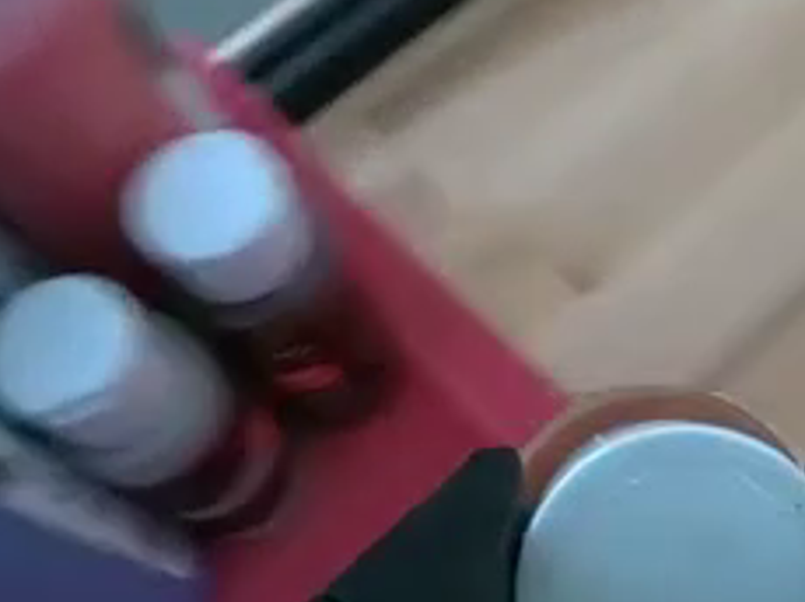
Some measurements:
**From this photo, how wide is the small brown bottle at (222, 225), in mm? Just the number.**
27

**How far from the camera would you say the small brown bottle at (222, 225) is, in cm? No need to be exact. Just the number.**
20

